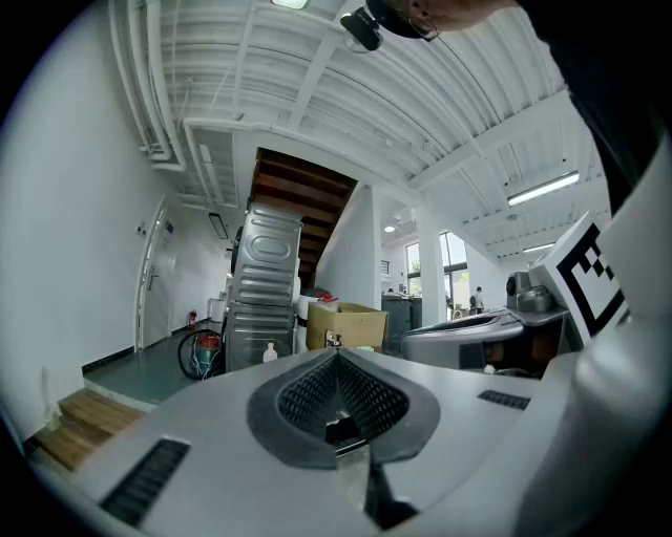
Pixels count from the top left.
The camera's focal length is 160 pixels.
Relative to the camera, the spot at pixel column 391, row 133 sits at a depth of 1298 mm.
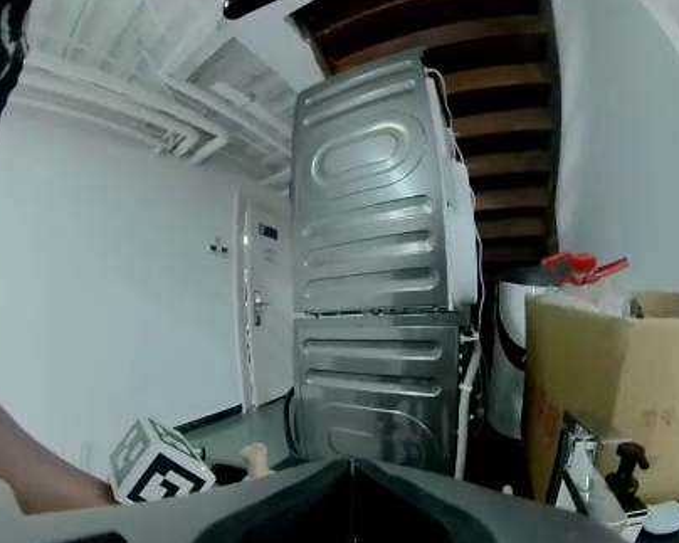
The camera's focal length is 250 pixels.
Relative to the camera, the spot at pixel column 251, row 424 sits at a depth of 1813 mm.
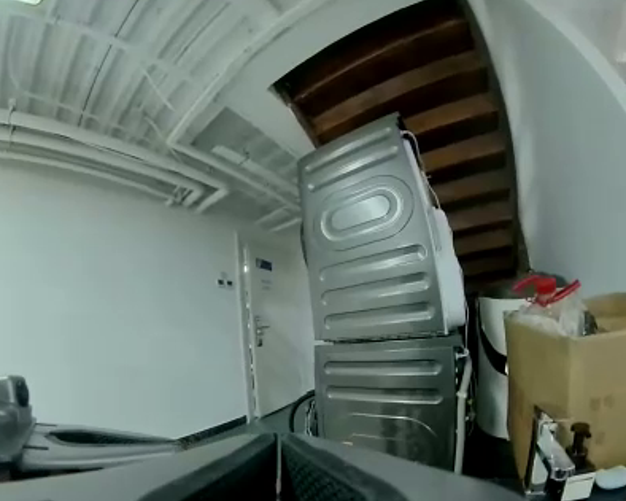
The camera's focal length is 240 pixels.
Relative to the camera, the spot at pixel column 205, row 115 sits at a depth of 1500 mm.
